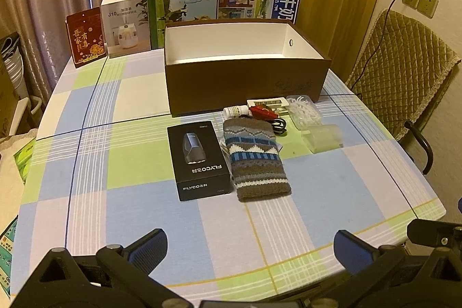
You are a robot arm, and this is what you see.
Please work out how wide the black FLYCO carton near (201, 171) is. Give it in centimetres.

Roughly 7.7 centimetres.

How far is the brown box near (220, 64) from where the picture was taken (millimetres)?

It's about 438 millimetres away.

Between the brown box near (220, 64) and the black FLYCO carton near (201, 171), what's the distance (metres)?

About 0.208 metres, straight-line.

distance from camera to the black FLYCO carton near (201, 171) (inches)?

Its depth is about 14.3 inches.

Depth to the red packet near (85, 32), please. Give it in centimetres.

Depth: 53.8 centimetres.

